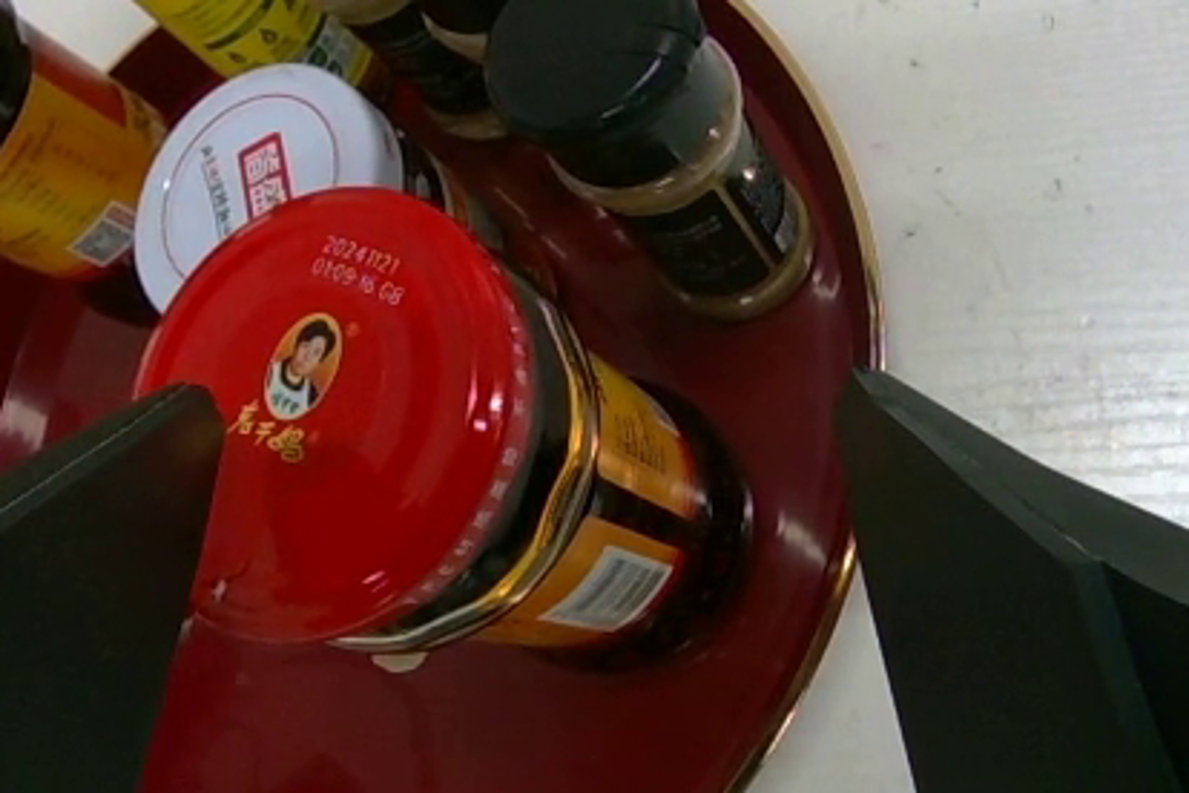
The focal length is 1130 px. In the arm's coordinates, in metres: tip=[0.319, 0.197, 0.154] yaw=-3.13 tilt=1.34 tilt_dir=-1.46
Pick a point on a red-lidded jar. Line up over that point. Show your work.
Red-lidded jar: pixel (437, 475)
Going straight down, the gripper lands at: (529, 406)
Error right in the image: about -0.010 m
Error up in the image: about -0.010 m
Image right, in the arm's axes = (cos(yaw), sin(yaw)) = (cos(-3.13), sin(-3.13)) = (-1.000, -0.012)
Image up, in the arm's axes = (-sin(yaw), cos(yaw)) = (0.012, -1.000)
Move = error right * image right + error up * image up = -0.010 * (-1.000, -0.012) + (-0.010) * (0.012, -1.000) = (0.010, 0.010) m
Goal = tip + move = (0.319, 0.197) + (0.010, 0.010) = (0.329, 0.207) m
Distance to move = sqrt(0.010^2 + 0.010^2) = 0.014 m
Lined up to begin with (within 0.02 m)? 0.014 < 0.02, so yes
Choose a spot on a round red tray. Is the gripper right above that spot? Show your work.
Round red tray: pixel (495, 791)
Going straight down, the gripper lands at: (529, 406)
Error right in the image: about -0.074 m
Error up in the image: about -0.045 m
Image right, in the arm's axes = (cos(yaw), sin(yaw)) = (cos(-3.13), sin(-3.13)) = (-1.000, -0.012)
Image up, in the arm's axes = (-sin(yaw), cos(yaw)) = (0.012, -1.000)
Move = error right * image right + error up * image up = -0.074 * (-1.000, -0.012) + (-0.045) * (0.012, -1.000) = (0.073, 0.046) m
Goal = tip + move = (0.319, 0.197) + (0.073, 0.046) = (0.392, 0.243) m
Distance to move = sqrt(0.073^2 + 0.046^2) = 0.086 m
Lined up (within 0.02 m)? 0.086 >= 0.02, so no
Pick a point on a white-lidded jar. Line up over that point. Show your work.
White-lidded jar: pixel (280, 133)
Going straight down, the gripper lands at: (529, 406)
Error right in the image: about -0.071 m
Error up in the image: about 0.078 m
Image right, in the arm's axes = (cos(yaw), sin(yaw)) = (cos(-3.13), sin(-3.13)) = (-1.000, -0.012)
Image up, in the arm's axes = (-sin(yaw), cos(yaw)) = (0.012, -1.000)
Move = error right * image right + error up * image up = -0.071 * (-1.000, -0.012) + 0.078 * (0.012, -1.000) = (0.072, -0.077) m
Goal = tip + move = (0.319, 0.197) + (0.072, -0.077) = (0.391, 0.120) m
Distance to move = sqrt(0.072^2 + (-0.077)^2) = 0.105 m
Lined up to begin with (within 0.02 m)? 0.105 >= 0.02, so no
